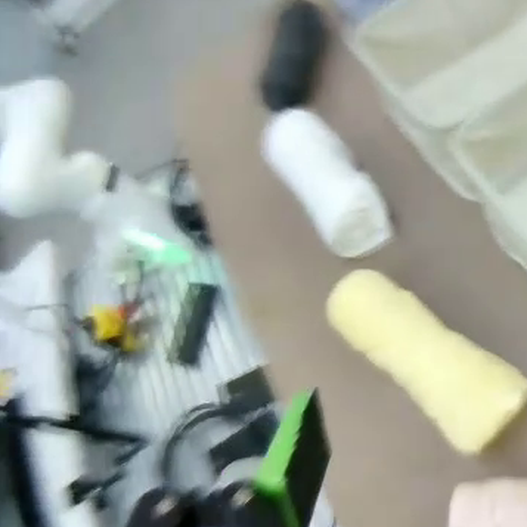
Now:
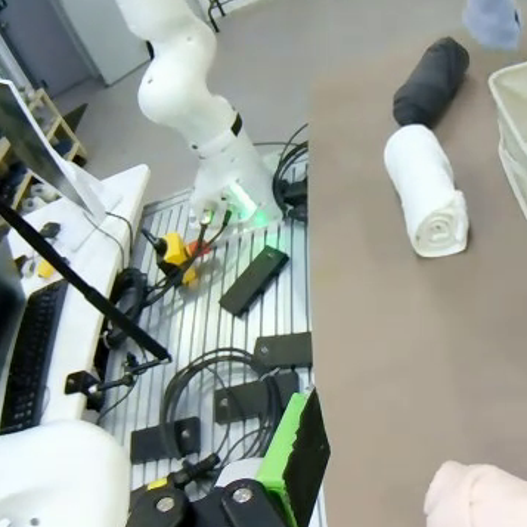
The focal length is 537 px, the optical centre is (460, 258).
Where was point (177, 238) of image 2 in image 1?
[102, 310]
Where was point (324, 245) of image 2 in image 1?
[244, 278]
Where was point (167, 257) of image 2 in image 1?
[101, 334]
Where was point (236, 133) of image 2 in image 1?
[114, 188]
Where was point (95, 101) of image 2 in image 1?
out of view
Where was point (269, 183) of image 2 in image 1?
[168, 213]
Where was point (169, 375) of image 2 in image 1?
[154, 453]
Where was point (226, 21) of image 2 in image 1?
[79, 41]
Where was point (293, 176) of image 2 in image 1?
[189, 196]
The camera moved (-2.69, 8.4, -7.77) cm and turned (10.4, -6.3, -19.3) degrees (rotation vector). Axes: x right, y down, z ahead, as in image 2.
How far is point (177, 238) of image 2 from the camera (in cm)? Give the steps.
Same point in image 1: (102, 310)
Lens distortion: too large to triangulate
Depth ≈ 97.5 cm
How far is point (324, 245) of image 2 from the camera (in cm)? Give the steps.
Same point in image 1: (244, 278)
Lens distortion: too large to triangulate
Depth ≈ 77.9 cm
